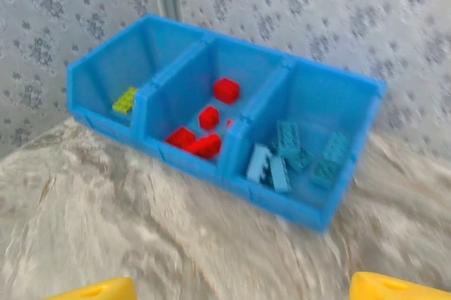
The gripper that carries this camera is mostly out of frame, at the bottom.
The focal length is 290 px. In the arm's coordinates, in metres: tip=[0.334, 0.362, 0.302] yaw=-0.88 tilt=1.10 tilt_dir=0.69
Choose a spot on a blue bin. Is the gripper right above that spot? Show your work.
Blue bin: pixel (312, 212)
Where the gripper would land: below the picture
Offset right in the picture ≈ 0.093 m
Offset up in the picture ≈ 0.163 m
Picture right, in the arm's axes = (cos(yaw), sin(yaw)) = (cos(-0.88), sin(-0.88)) = (0.637, -0.771)
Picture up, in the arm's axes = (-sin(yaw), cos(yaw)) = (0.771, 0.637)
Move = offset right × picture right + offset up × picture up = 0.093 × (0.637, -0.771) + 0.163 × (0.771, 0.637) = (0.185, 0.032) m
Goal = tip + move = (0.334, 0.362) + (0.185, 0.032) = (0.519, 0.394) m
Length of the move = √(0.185² + 0.032²) = 0.188 m
Lined up (within 0.02 m)? 0.188 ≥ 0.02, so no
